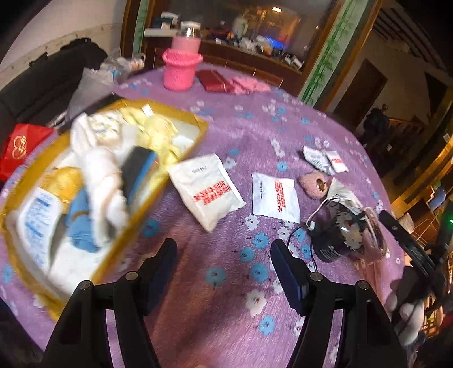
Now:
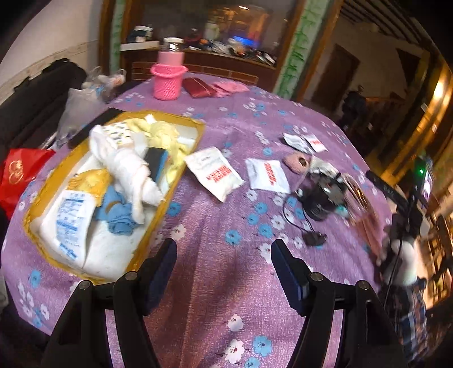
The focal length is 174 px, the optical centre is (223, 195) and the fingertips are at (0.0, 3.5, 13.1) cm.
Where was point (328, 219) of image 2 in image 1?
[338, 261]
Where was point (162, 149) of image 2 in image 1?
[149, 151]
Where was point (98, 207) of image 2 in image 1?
[64, 214]
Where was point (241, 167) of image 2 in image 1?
[246, 184]
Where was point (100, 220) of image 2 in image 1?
[68, 228]
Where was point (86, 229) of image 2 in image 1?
[50, 238]
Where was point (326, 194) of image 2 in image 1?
[344, 234]
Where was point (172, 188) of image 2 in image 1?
[150, 202]
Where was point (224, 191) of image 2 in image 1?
[215, 215]
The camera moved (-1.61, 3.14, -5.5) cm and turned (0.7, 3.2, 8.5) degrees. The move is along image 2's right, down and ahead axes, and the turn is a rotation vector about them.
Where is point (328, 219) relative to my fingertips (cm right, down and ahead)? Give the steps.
Same point in image 1: (338, 261)
Lens distortion: too large to triangulate
Depth by eye ≈ 27.2 cm
Right of the camera ≈ 19.0 cm
Down from the camera ≈ 4.4 cm
Offset = (right, down, depth) - fingertips = (19.0, 4.4, 27.2) - (0.0, 3.5, 13.1) = (19.0, 0.9, 14.1) cm
Would closing now pinch that exact spot? no
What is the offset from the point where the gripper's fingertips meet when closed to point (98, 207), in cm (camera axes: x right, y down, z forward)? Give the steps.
Same point in image 1: (64, 214)
Lens distortion: too large to triangulate
Depth by eye ≈ 16.7 cm
Right of the camera ≈ -14.9 cm
Down from the camera ≈ 1.4 cm
Offset = (right, down, depth) - fingertips = (-14.9, 1.4, 16.7) - (0.0, 3.5, 13.1) = (-14.9, -2.1, 3.6) cm
Would closing now pinch that exact spot? no
